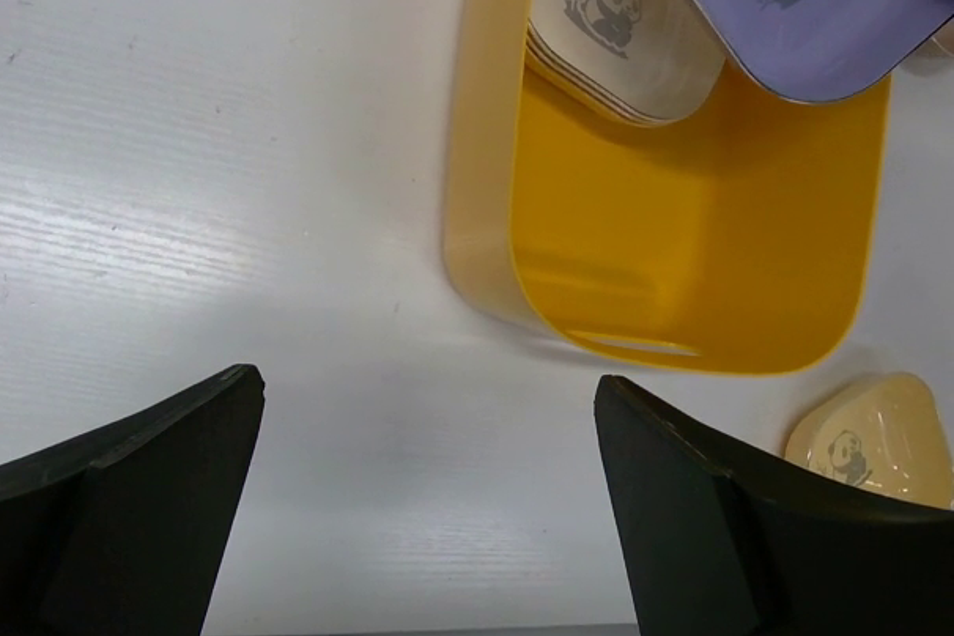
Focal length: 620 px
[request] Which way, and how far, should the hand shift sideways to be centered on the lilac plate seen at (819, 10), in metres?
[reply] 0.180 metres to the right
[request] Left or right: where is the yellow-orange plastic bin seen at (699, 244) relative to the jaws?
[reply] right
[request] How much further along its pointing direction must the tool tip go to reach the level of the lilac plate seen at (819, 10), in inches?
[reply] ~8.5 inches
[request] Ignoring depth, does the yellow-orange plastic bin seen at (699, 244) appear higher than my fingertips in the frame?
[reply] yes
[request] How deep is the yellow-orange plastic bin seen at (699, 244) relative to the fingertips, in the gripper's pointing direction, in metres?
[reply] ~0.215 metres
